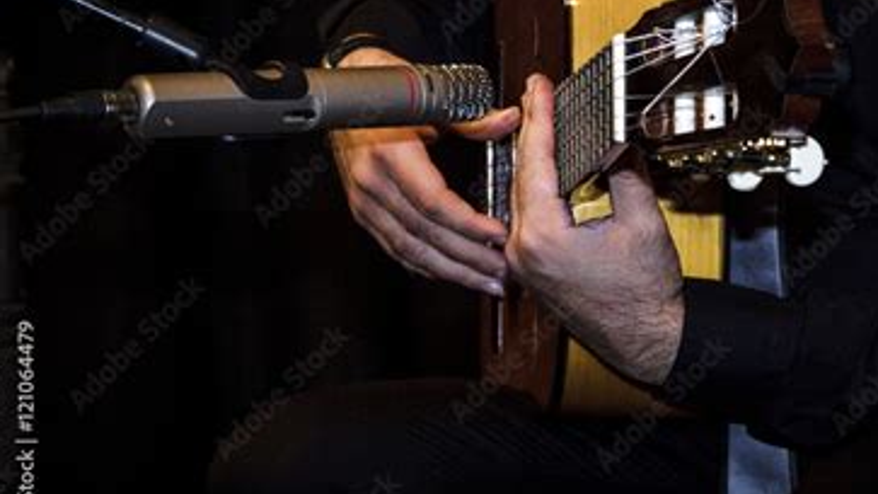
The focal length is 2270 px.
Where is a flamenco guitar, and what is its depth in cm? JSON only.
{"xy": [647, 98], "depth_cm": 139.0}
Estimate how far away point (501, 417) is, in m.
1.698
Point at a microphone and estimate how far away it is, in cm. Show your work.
Location: (289, 115)
Edge pixels: (37, 115), (492, 95)
Size in pixels = √((492 - 37)² + (115 - 95)²) = 455 px
Physical size ≈ 25.8 cm
Distance from the camera = focal length × physical size / size in pixels = 2270 × 25.8 / 455 = 128.7 cm
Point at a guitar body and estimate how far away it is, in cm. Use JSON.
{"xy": [559, 35], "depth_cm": 159.3}
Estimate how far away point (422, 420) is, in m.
1.701
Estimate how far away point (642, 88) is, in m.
1.397
